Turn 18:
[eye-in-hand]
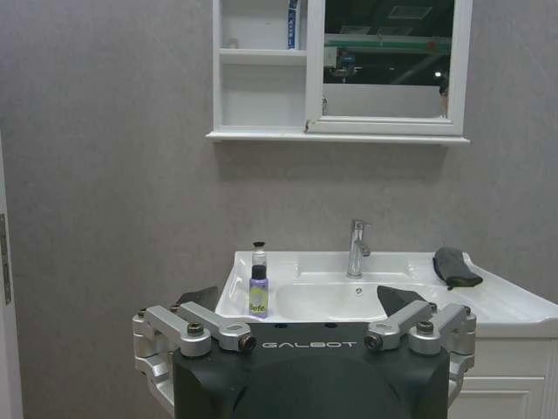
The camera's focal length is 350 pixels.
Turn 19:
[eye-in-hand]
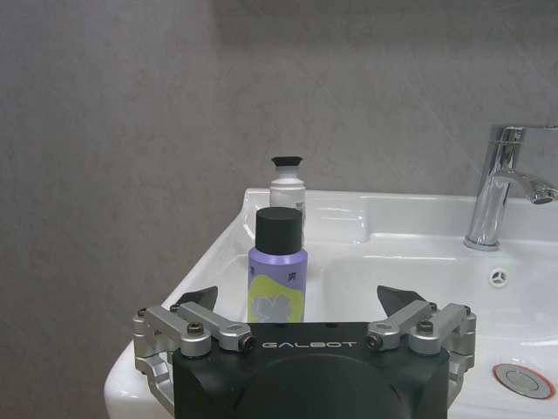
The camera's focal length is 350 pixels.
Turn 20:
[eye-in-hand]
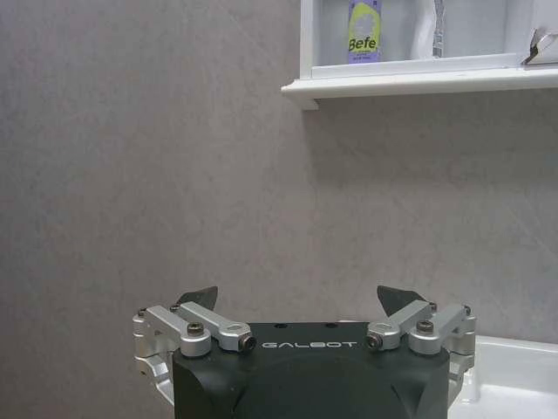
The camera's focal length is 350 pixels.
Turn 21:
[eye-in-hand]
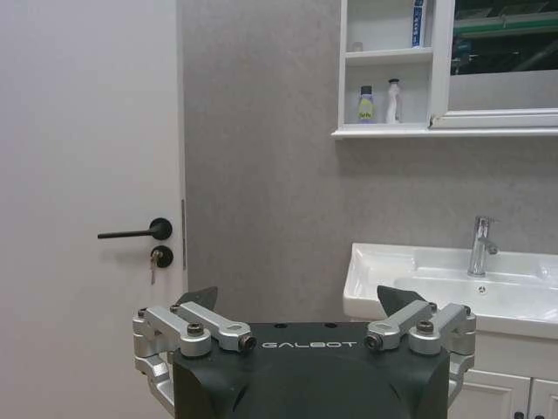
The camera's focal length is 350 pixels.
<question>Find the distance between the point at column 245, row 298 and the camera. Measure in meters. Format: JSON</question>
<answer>{"value_m": 0.319}</answer>
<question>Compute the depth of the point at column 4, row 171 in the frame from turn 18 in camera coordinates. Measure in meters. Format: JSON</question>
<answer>{"value_m": 1.077}</answer>
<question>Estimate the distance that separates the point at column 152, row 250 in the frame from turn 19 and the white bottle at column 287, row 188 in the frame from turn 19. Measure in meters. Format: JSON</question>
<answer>{"value_m": 0.404}</answer>
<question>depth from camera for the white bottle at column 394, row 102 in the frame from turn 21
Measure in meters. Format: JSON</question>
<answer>{"value_m": 0.249}</answer>
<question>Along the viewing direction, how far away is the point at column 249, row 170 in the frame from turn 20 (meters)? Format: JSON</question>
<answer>{"value_m": 0.628}</answer>
